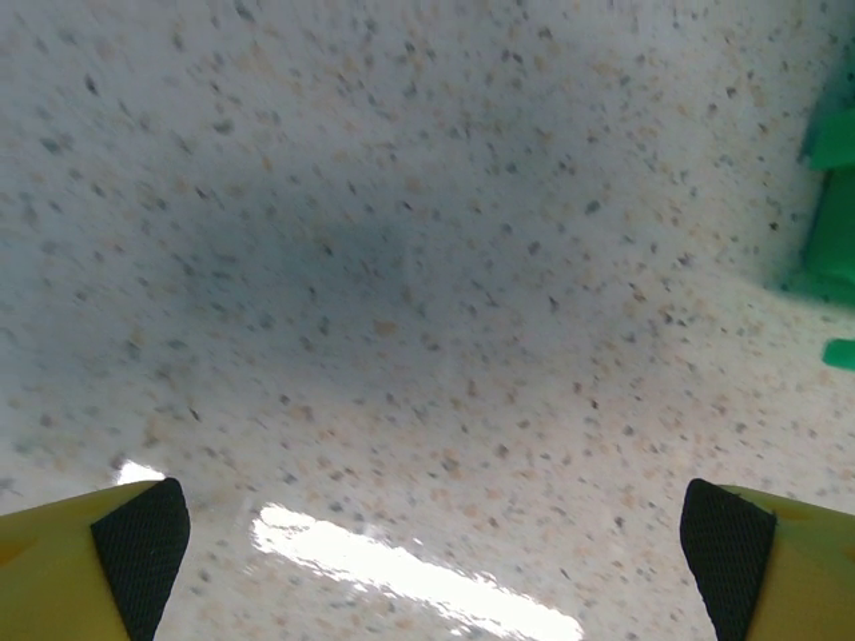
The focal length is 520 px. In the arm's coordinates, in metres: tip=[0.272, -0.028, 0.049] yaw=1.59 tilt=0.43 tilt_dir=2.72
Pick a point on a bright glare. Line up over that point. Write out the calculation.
Bright glare: at (342, 554)
Going straight down, the gripper lands at: (405, 441)
Error right in the image ≈ -0.017 m
Error up in the image ≈ -0.029 m
Image right, in the arm's axes = (cos(yaw), sin(yaw)) = (cos(1.59), sin(1.59)) = (-0.019, 1.000)
Image up, in the arm's axes = (-sin(yaw), cos(yaw)) = (-1.000, -0.019)
Move = error right × image right + error up × image up = -0.017 × (-0.019, 1.000) + (-0.029) × (-1.000, -0.019) = (0.029, -0.016) m
Target = tip + move = (0.272, -0.028) + (0.029, -0.016) = (0.301, -0.044) m
Distance to move = √(0.029² + (-0.016)²) = 0.033 m
Lined up to begin with (within 0.02 m)? 0.033 ≥ 0.02, so no
